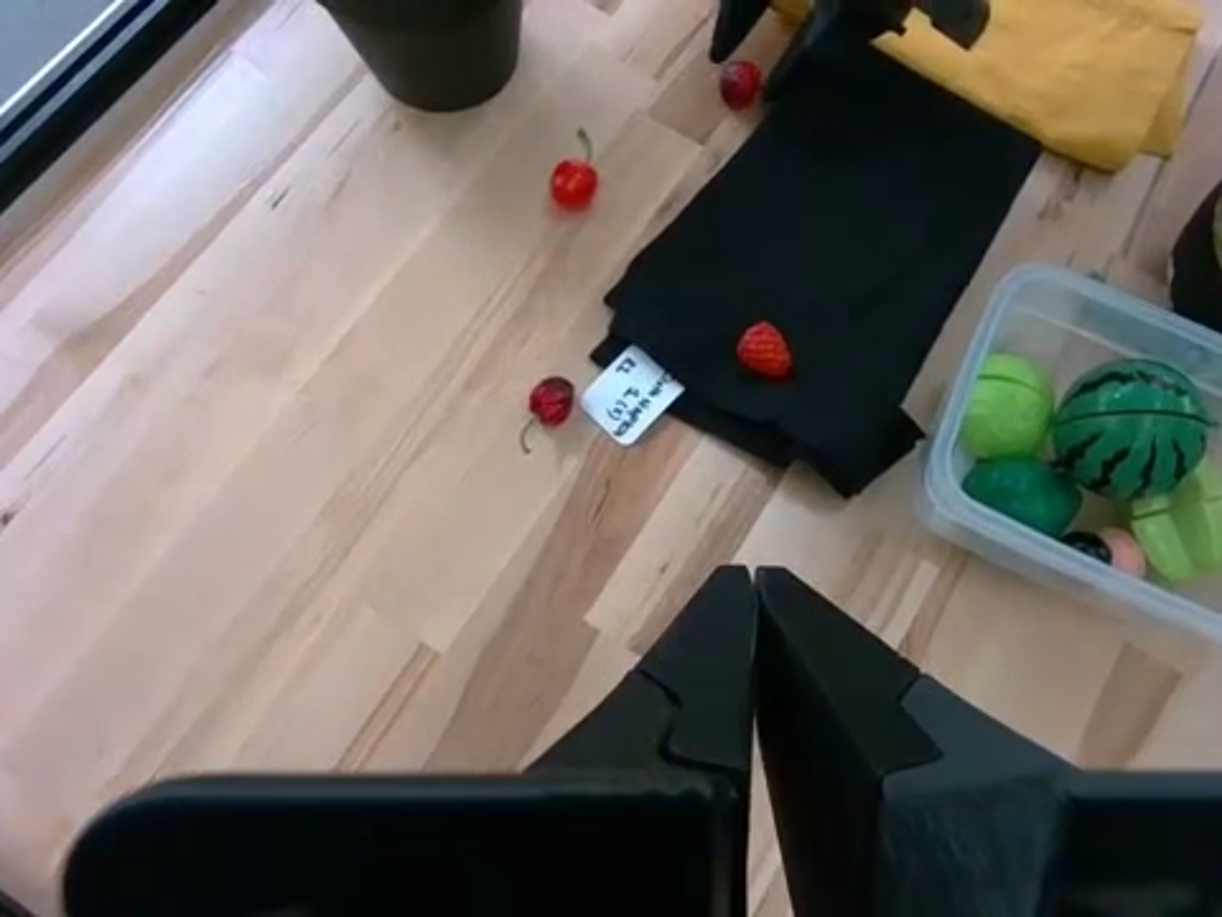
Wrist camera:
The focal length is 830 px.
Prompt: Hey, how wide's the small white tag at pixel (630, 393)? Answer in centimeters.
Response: The span of the small white tag at pixel (630, 393) from edge to edge is 4.1 centimeters.

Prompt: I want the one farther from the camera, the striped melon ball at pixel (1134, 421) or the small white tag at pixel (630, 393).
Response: Ranking the striped melon ball at pixel (1134, 421) and the small white tag at pixel (630, 393) by depth, the farther comes out as the small white tag.

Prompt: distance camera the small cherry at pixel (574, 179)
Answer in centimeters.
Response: In this image, the depth of the small cherry at pixel (574, 179) is roughly 42.5 centimeters.

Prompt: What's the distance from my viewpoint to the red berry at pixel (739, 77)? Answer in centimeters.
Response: The red berry at pixel (739, 77) lies at roughly 45.3 centimeters from the camera.

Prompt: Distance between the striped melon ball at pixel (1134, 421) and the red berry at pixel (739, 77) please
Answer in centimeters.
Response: In the real scene, the striped melon ball at pixel (1134, 421) and the red berry at pixel (739, 77) are separated by 27.5 centimeters, point to point.

